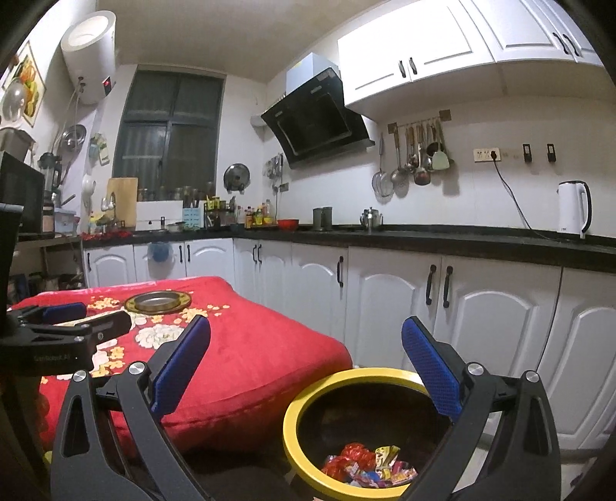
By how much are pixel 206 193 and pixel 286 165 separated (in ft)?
2.87

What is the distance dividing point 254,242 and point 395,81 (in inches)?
52.15

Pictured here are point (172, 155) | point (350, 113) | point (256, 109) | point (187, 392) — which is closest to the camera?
point (187, 392)

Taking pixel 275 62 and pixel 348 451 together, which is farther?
pixel 275 62

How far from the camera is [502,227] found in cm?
84.6

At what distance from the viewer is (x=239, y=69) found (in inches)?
85.10

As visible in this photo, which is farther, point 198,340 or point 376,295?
point 376,295

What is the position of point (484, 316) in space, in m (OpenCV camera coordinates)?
(0.510, 0.182, 0.518)

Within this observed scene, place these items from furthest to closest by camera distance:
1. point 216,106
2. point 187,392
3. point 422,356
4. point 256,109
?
point 256,109
point 216,106
point 187,392
point 422,356

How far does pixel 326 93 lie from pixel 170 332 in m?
1.55

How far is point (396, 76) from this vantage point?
2.872 feet

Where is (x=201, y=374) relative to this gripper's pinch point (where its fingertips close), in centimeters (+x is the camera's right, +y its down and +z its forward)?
(-15.2, 13.8, 15.4)

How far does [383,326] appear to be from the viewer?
822mm

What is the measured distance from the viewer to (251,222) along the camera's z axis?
2361mm

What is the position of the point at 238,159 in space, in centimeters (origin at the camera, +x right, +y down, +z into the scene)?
(-74.7, -103.5, 240.1)

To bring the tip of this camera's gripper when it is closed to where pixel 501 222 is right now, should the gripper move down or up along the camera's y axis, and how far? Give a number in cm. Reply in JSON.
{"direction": "up", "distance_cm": 18.6}

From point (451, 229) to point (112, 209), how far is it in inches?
93.12

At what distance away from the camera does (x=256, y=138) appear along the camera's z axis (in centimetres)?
249.9

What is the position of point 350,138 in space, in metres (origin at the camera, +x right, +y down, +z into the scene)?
(0.294, -0.768, 1.440)

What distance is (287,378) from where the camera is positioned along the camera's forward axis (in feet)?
1.03

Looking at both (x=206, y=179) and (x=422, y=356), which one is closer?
(x=422, y=356)

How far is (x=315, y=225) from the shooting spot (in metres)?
1.55

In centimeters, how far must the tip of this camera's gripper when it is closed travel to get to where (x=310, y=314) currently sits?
107.2

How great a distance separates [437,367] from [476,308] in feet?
2.11

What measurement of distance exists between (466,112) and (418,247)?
3.018 ft

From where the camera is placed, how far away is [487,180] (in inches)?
34.45

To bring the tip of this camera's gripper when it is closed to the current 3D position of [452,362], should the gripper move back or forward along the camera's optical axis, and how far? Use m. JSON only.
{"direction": "back", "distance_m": 0.052}
